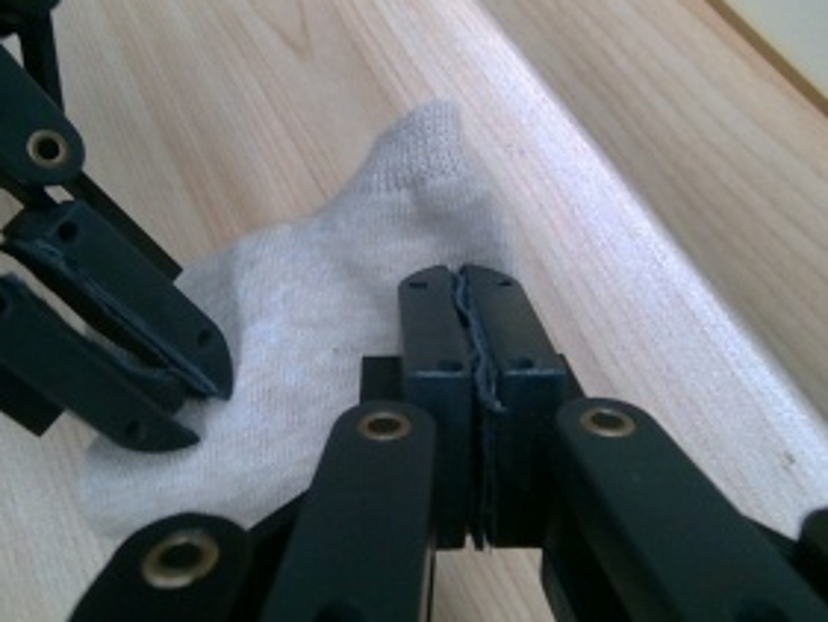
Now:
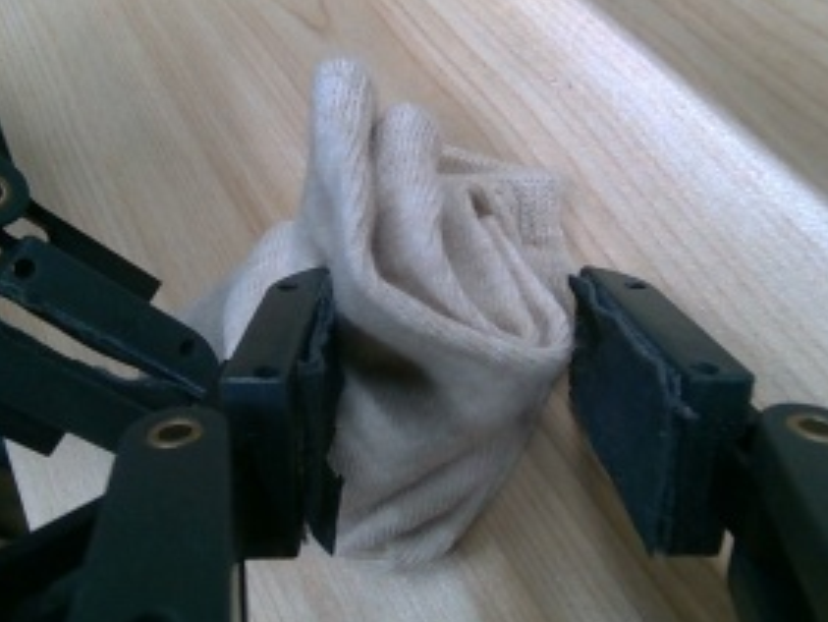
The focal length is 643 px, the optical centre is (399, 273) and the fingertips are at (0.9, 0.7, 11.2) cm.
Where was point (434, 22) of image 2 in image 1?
[409, 69]
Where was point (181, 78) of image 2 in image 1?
[148, 62]
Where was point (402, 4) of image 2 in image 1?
[381, 46]
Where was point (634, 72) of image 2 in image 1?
[576, 152]
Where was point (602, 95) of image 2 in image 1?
[548, 166]
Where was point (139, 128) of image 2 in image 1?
[96, 103]
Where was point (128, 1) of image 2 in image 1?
out of view
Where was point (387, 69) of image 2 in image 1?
[359, 101]
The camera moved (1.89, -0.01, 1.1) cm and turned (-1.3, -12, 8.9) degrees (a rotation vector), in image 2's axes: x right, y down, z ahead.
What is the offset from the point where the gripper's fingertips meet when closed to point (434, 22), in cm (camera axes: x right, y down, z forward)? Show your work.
Same point in image 1: (409, 69)
Lens distortion: small
With the camera's turn undone = (409, 69) rotated by (1.3, 12, -8.9) degrees = (512, 39)
Shift in x = 512 - 434 = 78 px
Pixels from centre = 512 - 399 = 113 px
Depth = (focal length · move right - pixels from centre · move ahead) / shift = (643 · 1.89 - 113 · 1.1) / 78 = (1215.27 - 124.3) / 78 = 1090.97 / 78 = 14.0 cm
Right of the camera = (x - centre x) · depth / focal length = (434 - 399) · 14.0 / 643 = 0.8 cm
Down from the camera = (y - centre y) · depth / focal length = (22 - 273) · 14.0 / 643 = -5.5 cm
Offset = (right, down, depth) - fingertips = (0.8, -5.5, 14.0) - (0.9, 0.7, 11.2) = (-0.1, -6.2, 2.8) cm
Between the fingers? no
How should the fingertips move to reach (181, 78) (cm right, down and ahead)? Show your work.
Same point in image 1: (148, 62)
Lens distortion: small
With the camera's turn undone = (148, 62) rotated by (1.3, 12, -8.9) degrees = (263, 88)
Shift in x = 263 - 181 = 82 px
Pixels from centre = 263 - 399 = -136 px
Depth = (focal length · move right - pixels from centre · move ahead) / shift = (643 · 1.89 - (-136) · 1.1) / 82 = (1215.27 - (-149.6)) / 82 = 1364.87 / 82 = 16.6 cm
Right of the camera = (x - centre x) · depth / focal length = (181 - 399) · 16.6 / 643 = -5.6 cm
Down from the camera = (y - centre y) · depth / focal length = (78 - 273) · 16.6 / 643 = -5.0 cm
Offset = (right, down, depth) - fingertips = (-5.6, -5.0, 16.6) - (0.9, 0.7, 11.2) = (-6.5, -5.7, 5.4) cm
Between the fingers? no
